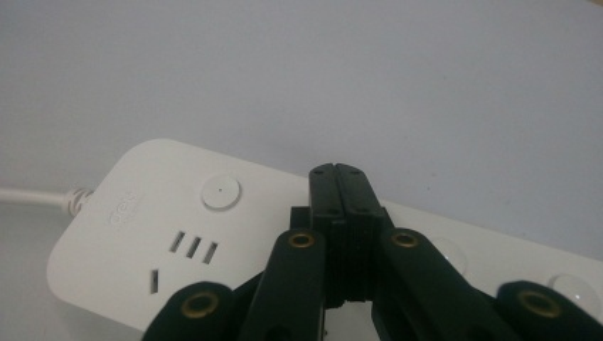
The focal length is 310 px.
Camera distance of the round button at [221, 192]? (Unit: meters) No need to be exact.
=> 0.12
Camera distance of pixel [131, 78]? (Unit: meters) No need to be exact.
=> 0.19
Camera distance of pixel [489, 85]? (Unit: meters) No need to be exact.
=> 0.20
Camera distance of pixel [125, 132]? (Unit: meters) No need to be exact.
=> 0.17
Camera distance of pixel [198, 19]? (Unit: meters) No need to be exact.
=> 0.22
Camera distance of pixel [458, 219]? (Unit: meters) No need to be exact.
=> 0.15
